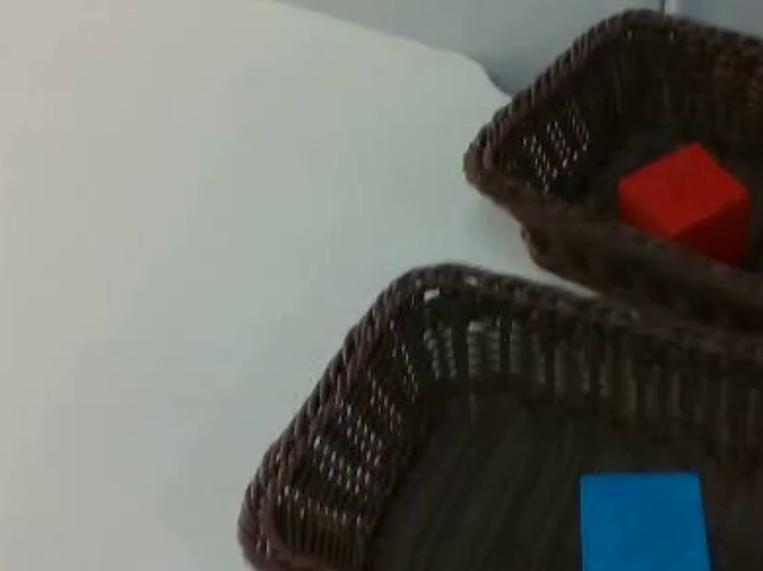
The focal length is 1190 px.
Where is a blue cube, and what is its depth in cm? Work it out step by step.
Pixel: (646, 554)
Edges: (581, 556), (712, 556)
Apparent size = 712 - 581 = 131 px
True size: about 5.1 cm
Distance from the camera = focal length * true size / apparent size = 1190 * 5.1 / 131 = 46.3 cm
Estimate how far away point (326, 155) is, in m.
0.74
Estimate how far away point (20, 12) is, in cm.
86.2
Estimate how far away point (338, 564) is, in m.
0.51
